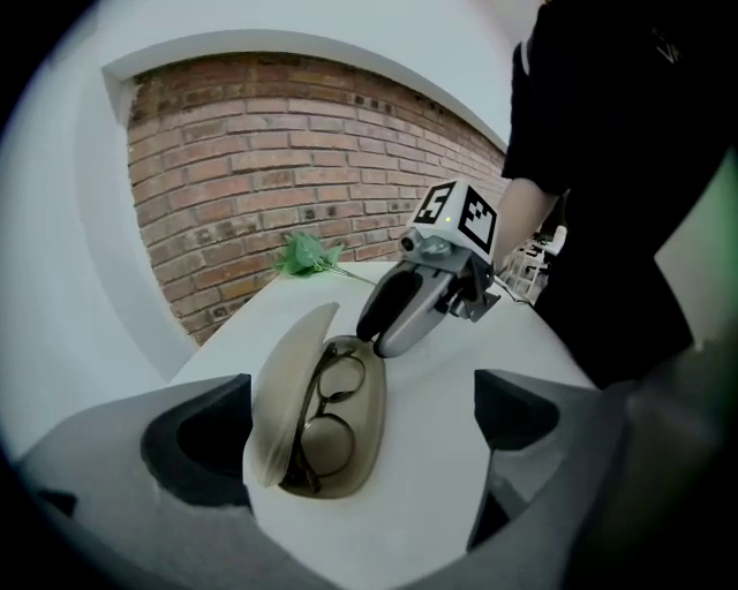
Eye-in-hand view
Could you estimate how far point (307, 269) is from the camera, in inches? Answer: about 17.0 inches
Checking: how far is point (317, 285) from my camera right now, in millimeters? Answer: about 398 millimeters
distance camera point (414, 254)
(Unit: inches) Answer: about 7.8 inches
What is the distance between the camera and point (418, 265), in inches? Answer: about 7.6 inches
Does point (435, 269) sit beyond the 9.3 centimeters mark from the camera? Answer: yes
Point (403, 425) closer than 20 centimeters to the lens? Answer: yes
